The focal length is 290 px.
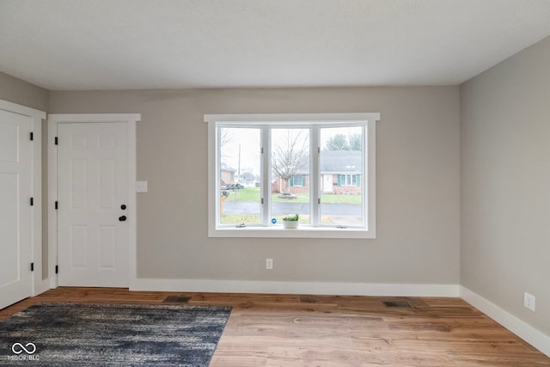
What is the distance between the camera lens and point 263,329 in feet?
8.43

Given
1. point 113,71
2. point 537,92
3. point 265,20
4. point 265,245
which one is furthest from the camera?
point 265,245

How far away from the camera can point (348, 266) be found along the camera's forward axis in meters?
3.37

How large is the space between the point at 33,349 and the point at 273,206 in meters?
2.50

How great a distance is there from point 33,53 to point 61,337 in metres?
2.41

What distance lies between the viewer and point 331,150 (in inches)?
139

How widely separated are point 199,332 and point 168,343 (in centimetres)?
26

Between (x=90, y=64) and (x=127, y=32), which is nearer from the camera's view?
(x=127, y=32)

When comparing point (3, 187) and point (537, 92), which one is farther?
point (3, 187)

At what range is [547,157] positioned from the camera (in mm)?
2215

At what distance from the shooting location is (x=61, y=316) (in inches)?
109

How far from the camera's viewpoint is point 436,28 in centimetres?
207

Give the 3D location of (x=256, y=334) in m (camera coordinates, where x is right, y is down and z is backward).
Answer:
(-0.16, 1.29, -2.49)

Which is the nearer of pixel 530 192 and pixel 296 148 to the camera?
pixel 530 192

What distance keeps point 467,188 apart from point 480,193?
7.9 inches

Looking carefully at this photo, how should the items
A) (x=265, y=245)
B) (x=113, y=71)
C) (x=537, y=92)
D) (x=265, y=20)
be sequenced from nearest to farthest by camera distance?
(x=265, y=20)
(x=537, y=92)
(x=113, y=71)
(x=265, y=245)

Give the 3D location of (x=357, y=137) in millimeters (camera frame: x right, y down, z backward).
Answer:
(992, -545, -3486)

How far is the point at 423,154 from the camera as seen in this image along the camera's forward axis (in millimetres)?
3309

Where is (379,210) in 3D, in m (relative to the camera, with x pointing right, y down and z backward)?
(1.20, 0.31, -3.34)

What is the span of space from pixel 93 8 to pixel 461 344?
3598 mm

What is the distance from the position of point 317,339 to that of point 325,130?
7.38ft

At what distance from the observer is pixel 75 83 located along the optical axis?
10.6 feet

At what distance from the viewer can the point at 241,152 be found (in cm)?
359
